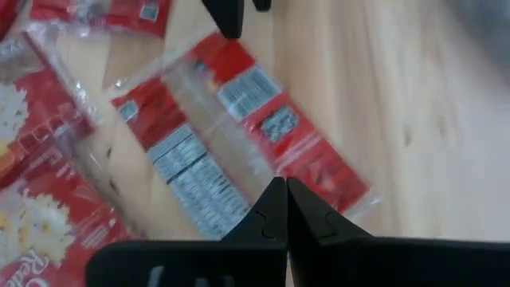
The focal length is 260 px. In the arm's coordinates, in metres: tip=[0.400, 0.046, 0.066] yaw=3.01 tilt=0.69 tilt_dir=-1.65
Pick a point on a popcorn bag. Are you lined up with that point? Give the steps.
Popcorn bag: at (131, 15)
Where the gripper would land, going straight down: (276, 204)
Gap right in the image ≈ -0.114 m
Gap up in the image ≈ 0.147 m
Image right, in the arm's axes = (cos(yaw), sin(yaw)) = (cos(3.01), sin(3.01)) = (-0.991, 0.131)
Image up, in the arm's axes = (-sin(yaw), cos(yaw)) = (-0.131, -0.991)
Move = gap right × image right + gap up × image up = -0.114 × (-0.991, 0.131) + 0.147 × (-0.131, -0.991) = (0.094, -0.161) m
Goal = tip + move = (0.400, 0.046) + (0.094, -0.161) = (0.494, -0.115) m
Length of the move = √(0.094² + (-0.161)²) = 0.186 m
Lined up (within 0.02 m)? 0.186 ≥ 0.02, so no
